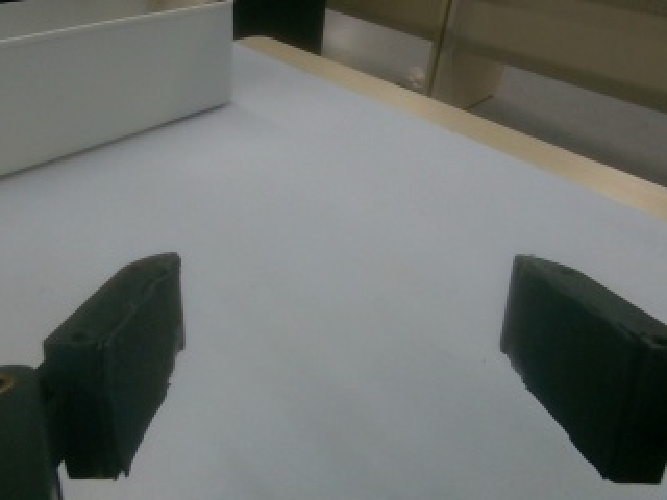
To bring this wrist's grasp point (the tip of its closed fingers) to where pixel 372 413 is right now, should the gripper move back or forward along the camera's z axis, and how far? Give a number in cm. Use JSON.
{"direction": "forward", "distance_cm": 9.7}

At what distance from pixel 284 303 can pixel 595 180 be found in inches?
12.93

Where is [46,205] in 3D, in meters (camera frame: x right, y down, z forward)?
(-0.201, -0.031, 0.303)

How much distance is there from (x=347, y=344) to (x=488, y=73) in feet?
7.186

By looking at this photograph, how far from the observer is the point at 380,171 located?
36.8cm

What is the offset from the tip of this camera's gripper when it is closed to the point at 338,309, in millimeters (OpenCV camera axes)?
(2, 27, 143)

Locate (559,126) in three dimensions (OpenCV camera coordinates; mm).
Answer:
(995, -548, 2067)

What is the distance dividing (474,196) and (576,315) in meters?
0.285

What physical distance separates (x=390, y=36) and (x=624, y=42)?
1.611 m

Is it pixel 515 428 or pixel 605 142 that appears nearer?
pixel 515 428

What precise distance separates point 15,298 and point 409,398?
218mm

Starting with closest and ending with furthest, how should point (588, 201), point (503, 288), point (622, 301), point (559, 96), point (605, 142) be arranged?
point (622, 301), point (503, 288), point (588, 201), point (605, 142), point (559, 96)

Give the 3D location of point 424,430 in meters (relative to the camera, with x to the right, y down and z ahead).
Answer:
(0.040, 0.081, 0.206)

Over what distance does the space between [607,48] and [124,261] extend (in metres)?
1.615

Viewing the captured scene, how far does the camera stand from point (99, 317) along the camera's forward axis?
67 mm

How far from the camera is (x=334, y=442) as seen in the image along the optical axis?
19.7 centimetres

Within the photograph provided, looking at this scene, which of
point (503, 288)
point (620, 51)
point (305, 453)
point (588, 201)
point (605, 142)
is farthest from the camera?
point (605, 142)

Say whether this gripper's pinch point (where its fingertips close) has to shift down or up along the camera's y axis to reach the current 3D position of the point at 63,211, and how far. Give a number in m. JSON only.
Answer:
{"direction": "up", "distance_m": 0.033}

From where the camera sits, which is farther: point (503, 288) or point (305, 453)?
point (503, 288)

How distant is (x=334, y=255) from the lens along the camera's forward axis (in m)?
0.289

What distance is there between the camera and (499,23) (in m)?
1.597

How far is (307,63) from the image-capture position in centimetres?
60.8

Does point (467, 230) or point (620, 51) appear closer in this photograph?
point (467, 230)

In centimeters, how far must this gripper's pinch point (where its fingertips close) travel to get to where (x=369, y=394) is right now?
12.3

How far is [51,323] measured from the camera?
0.229m

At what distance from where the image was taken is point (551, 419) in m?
0.213

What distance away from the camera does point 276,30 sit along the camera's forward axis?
1.280m
